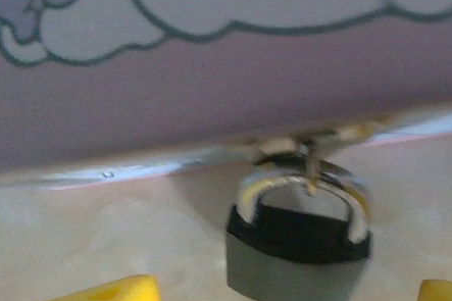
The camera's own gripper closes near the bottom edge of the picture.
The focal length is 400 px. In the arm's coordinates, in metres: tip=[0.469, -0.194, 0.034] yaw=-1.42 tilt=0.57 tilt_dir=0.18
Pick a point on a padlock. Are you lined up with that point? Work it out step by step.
Padlock: at (293, 260)
Spot straight below the gripper: (288, 298)
Offset right in the image ≈ 0.001 m
Offset up in the image ≈ 0.011 m
Image right, in the arm's axes = (cos(yaw), sin(yaw)) = (cos(-1.42), sin(-1.42)) = (0.150, -0.989)
Image up, in the arm's axes = (-sin(yaw), cos(yaw)) = (0.989, 0.150)
Move = offset right × image right + offset up × image up = 0.001 × (0.150, -0.989) + 0.011 × (0.989, 0.150) = (0.011, 0.001) m
Goal = tip + move = (0.469, -0.194) + (0.011, 0.001) = (0.480, -0.193) m
Distance to move = √(0.011² + 0.001²) = 0.011 m
Lined up (within 0.02 m)? 0.011 < 0.02, so yes
